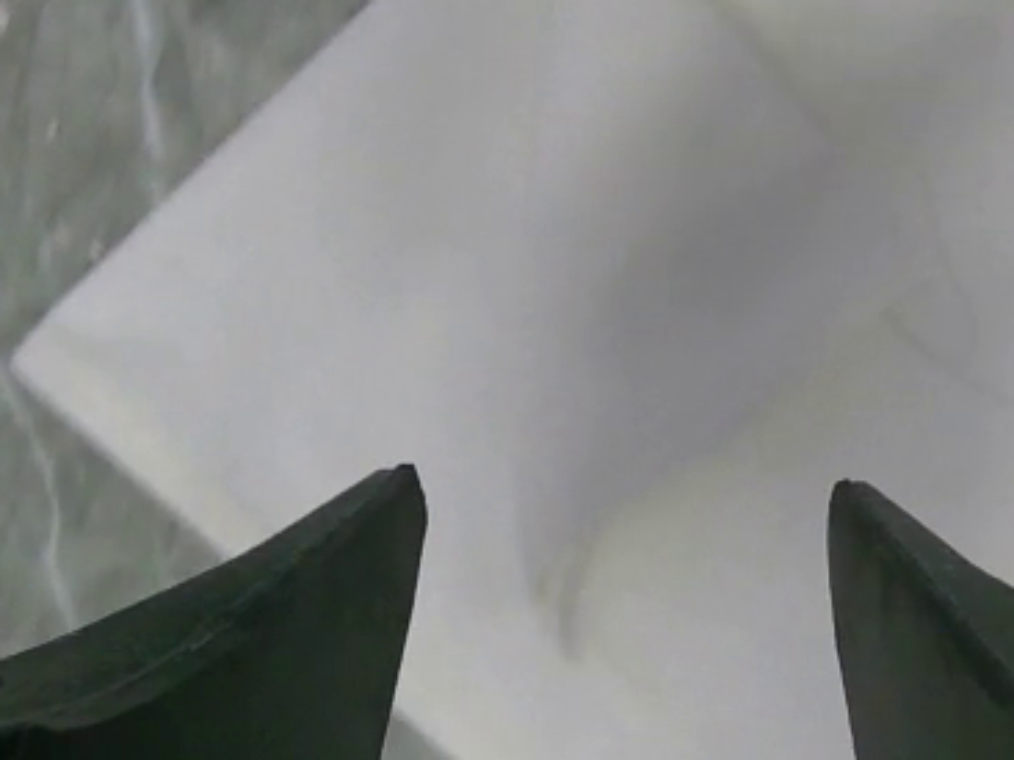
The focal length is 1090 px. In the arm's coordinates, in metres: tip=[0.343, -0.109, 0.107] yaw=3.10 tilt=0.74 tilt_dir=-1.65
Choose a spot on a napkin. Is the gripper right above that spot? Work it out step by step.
Napkin: pixel (849, 117)
Spot straight below the gripper: (626, 396)
Error right in the picture ≈ 0.048 m
Error up in the picture ≈ 0.061 m
Picture right, in the arm's axes = (cos(yaw), sin(yaw)) = (cos(3.10), sin(3.10)) = (-0.999, 0.042)
Picture up, in the arm's axes = (-sin(yaw), cos(yaw)) = (-0.042, -0.999)
Move = error right * picture right + error up * picture up = 0.048 * (-0.999, 0.042) + 0.061 * (-0.042, -0.999) = (-0.051, -0.059) m
Target = tip + move = (0.343, -0.109) + (-0.051, -0.059) = (0.292, -0.168) m
Distance to move = sqrt((-0.051)^2 + (-0.059)^2) = 0.078 m
Lined up (within 0.02 m)? 0.078 >= 0.02, so no
